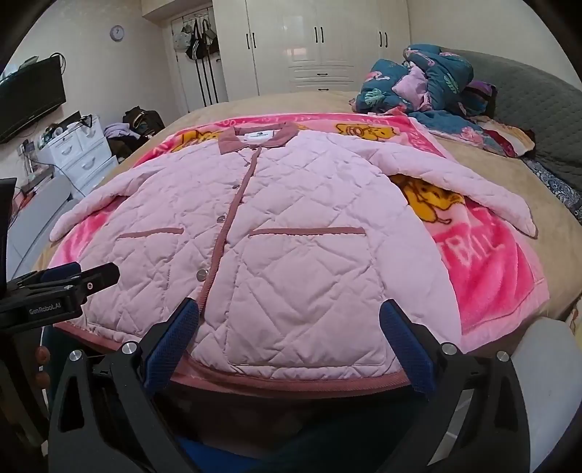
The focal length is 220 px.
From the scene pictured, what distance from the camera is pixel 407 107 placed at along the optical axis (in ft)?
2.543

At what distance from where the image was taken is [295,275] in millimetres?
209

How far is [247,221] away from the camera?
282 millimetres

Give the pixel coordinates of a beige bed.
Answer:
[546, 203]

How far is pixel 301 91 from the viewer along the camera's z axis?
7.535 ft

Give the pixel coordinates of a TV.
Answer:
(30, 97)

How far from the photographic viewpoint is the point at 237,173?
1.351ft

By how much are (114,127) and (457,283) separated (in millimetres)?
2243

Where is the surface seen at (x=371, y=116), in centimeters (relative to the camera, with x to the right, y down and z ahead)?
(34.4, -51.1, 78.3)

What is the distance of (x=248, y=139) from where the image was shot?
1.894 ft

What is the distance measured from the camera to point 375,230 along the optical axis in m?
0.245

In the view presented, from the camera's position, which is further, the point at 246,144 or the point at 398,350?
the point at 246,144

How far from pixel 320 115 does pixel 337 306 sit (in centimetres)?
83.0

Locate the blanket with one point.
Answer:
(491, 277)

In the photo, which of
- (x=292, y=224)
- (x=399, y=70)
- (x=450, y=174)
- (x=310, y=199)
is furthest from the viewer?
(x=399, y=70)

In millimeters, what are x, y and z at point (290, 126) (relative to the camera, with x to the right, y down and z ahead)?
(3, -318, 572)

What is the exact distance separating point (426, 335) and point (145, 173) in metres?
0.584

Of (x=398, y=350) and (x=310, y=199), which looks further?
(x=310, y=199)

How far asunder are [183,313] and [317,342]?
0.366 feet

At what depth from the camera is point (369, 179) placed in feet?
1.103
